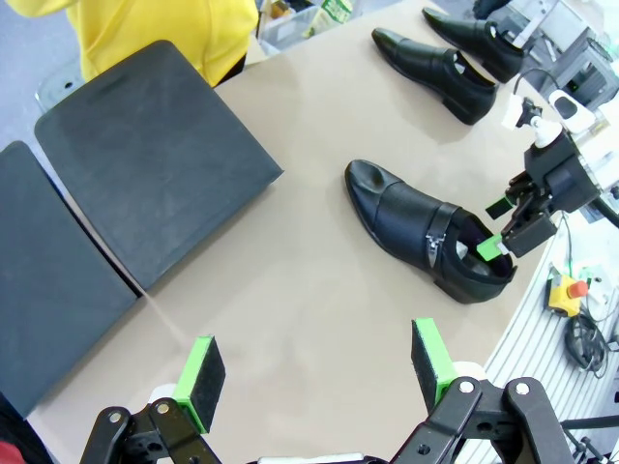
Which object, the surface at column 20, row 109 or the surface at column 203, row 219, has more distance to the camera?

surface at column 20, row 109

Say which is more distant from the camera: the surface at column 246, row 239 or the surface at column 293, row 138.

surface at column 293, row 138

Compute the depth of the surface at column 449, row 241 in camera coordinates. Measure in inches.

16.4

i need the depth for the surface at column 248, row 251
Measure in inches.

17.4

